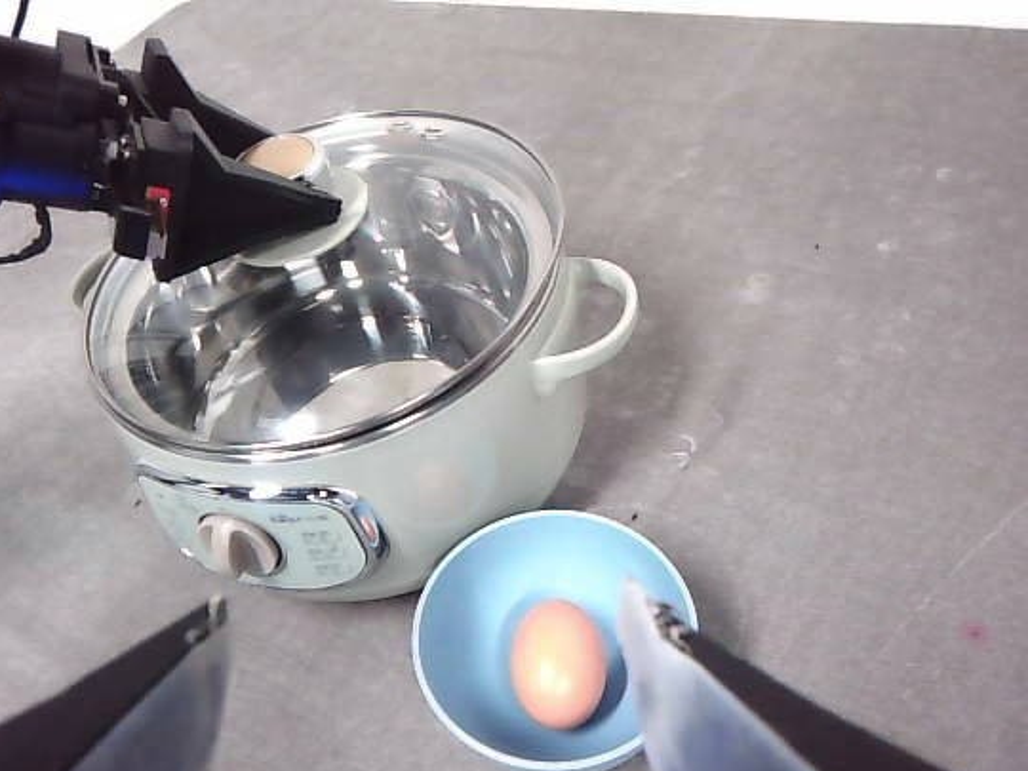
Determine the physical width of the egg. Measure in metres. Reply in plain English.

I'd estimate 0.041 m.

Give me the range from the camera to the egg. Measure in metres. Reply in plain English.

0.368 m from the camera.

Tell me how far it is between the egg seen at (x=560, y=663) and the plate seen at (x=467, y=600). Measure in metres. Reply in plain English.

Just about 0.054 m.

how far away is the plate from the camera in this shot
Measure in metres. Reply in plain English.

Roughly 0.399 m.

